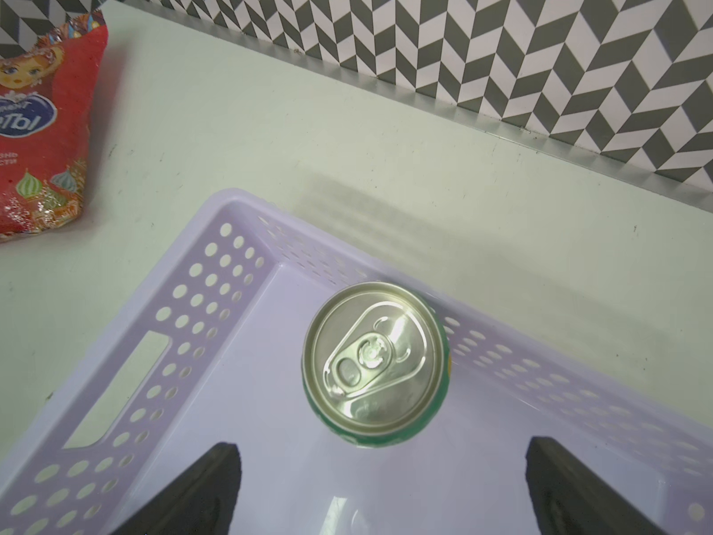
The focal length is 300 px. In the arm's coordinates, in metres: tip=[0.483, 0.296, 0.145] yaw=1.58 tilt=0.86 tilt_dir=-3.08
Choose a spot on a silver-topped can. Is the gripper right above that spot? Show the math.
Silver-topped can: at (375, 350)
Where the gripper would land: (368, 447)
Error right in the image ≈ 0.003 m
Error up in the image ≈ 0.031 m
Image right, in the arm's axes = (cos(yaw), sin(yaw)) = (cos(1.58), sin(1.58)) = (-0.009, 1.000)
Image up, in the arm's axes = (-sin(yaw), cos(yaw)) = (-1.000, -0.009)
Move = error right × image right + error up × image up = 0.003 × (-0.009, 1.000) + 0.031 × (-1.000, -0.009) = (-0.031, 0.003) m
New position = tip + move = (0.483, 0.296) + (-0.031, 0.003) = (0.452, 0.299) m
Distance to move = √((-0.031)² + 0.003²) = 0.031 m
Lined up (within 0.02 m)? 0.031 ≥ 0.02, so no
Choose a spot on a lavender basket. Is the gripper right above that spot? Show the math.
Lavender basket: at (227, 302)
Where the gripper would land: (368, 447)
Error right in the image ≈ -0.112 m
Error up in the image ≈ 0.081 m
Image right, in the arm's axes = (cos(yaw), sin(yaw)) = (cos(1.58), sin(1.58)) = (-0.009, 1.000)
Image up, in the arm's axes = (-sin(yaw), cos(yaw)) = (-1.000, -0.009)
Move = error right × image right + error up × image up = -0.112 × (-0.009, 1.000) + 0.081 × (-1.000, -0.009) = (-0.080, -0.113) m
New position = tip + move = (0.483, 0.296) + (-0.080, -0.113) = (0.403, 0.183) m
Distance to move = √((-0.080)² + (-0.113)²) = 0.138 m
Lined up (within 0.02 m)? 0.138 ≥ 0.02, so no
